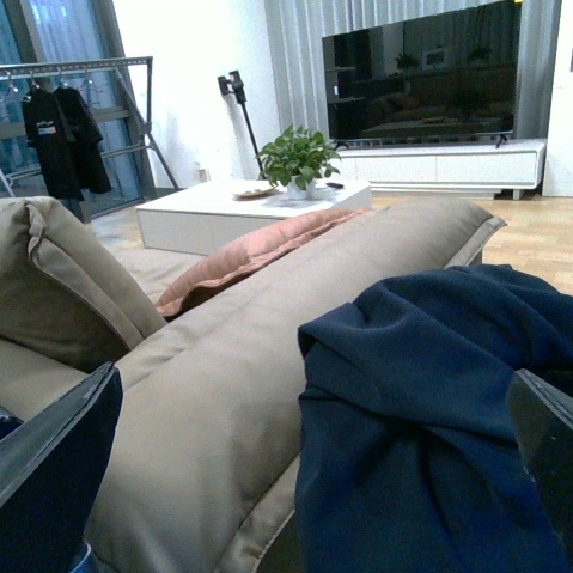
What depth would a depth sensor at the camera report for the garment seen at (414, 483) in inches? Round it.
10
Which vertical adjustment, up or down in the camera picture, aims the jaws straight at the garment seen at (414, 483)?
down
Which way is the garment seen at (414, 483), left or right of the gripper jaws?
right
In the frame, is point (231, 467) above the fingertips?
no
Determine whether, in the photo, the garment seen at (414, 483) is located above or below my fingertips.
below
